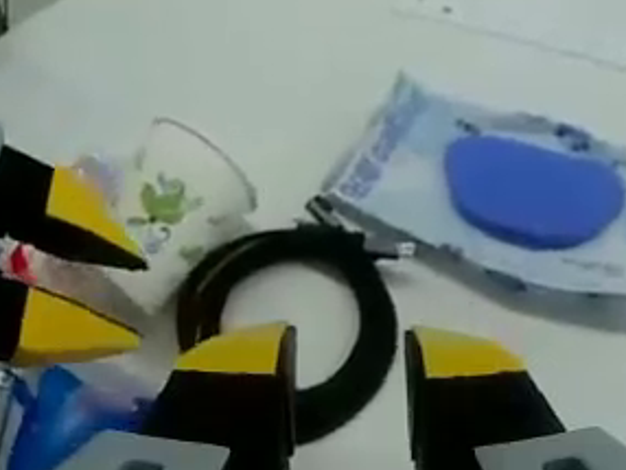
The depth of the plastic cup at (176, 191) is 8.0 inches.
Pixel (548, 311) and the plastic cup at (176, 191) sit about 7.3 inches from each other.
Relative to the camera, pixel (548, 311) sits at a depth of 8.2 inches.
Relative to the camera, pixel (592, 309) sits at a depth of 8.0 inches.
distance from pixel (149, 97) to pixel (447, 265) is roughly 10.5 inches
The z-distance from the camera to pixel (29, 335) is 4.6 inches.
